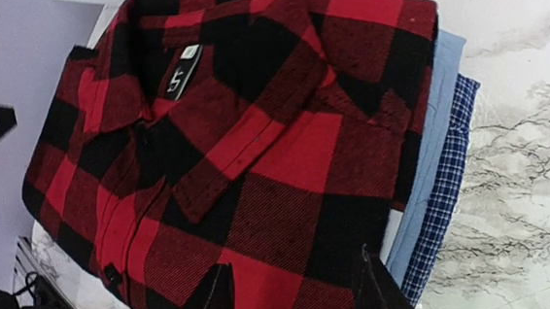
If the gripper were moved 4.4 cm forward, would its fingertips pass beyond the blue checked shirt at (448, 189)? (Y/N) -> N
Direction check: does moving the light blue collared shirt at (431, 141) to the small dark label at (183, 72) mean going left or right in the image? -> left
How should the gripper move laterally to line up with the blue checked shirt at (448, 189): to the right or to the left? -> right
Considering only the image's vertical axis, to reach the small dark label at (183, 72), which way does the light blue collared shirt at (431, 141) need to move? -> up
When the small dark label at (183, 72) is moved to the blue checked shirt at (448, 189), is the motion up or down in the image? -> down
